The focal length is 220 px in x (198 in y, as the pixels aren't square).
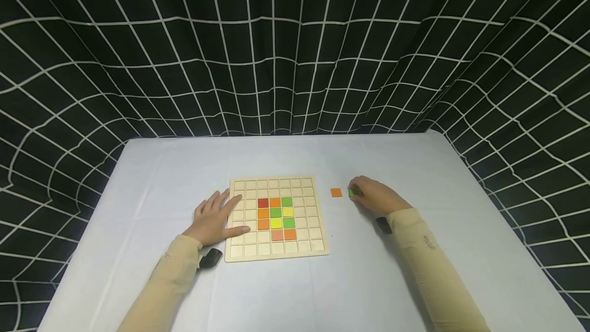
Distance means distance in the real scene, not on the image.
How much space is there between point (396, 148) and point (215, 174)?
54.3cm

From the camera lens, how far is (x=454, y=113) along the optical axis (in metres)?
0.69

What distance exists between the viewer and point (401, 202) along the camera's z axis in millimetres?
451

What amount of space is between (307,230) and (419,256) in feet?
0.73

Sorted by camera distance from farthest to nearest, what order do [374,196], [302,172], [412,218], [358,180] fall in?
[302,172]
[358,180]
[374,196]
[412,218]

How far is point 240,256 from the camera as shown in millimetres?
464

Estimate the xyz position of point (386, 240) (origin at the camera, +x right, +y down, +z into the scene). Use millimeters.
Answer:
(219, 187, 497)

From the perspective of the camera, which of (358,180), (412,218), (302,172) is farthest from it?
(302,172)

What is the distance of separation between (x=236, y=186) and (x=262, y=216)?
0.12m

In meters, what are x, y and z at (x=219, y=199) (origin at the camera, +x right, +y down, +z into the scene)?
(-0.171, 0.089, 0.528)

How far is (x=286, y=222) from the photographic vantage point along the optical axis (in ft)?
1.68

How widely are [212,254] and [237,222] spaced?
0.09 m

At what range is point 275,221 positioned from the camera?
1.680 feet

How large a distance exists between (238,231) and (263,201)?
100mm

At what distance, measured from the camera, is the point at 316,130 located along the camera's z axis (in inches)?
27.72

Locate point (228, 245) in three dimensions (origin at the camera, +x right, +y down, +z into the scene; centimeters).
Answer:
(-13.3, 19.1, 47.4)

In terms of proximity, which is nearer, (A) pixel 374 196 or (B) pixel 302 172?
(A) pixel 374 196

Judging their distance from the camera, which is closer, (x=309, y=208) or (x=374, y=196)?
(x=374, y=196)

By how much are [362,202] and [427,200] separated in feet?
0.68

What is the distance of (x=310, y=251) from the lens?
47.9 centimetres

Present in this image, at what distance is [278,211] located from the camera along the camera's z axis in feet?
1.73

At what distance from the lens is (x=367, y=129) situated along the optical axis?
749 millimetres

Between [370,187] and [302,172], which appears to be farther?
[302,172]
